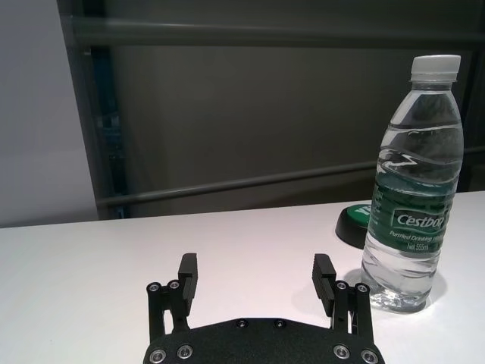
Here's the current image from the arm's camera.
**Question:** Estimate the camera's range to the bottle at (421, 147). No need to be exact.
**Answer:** Its depth is about 23 cm.

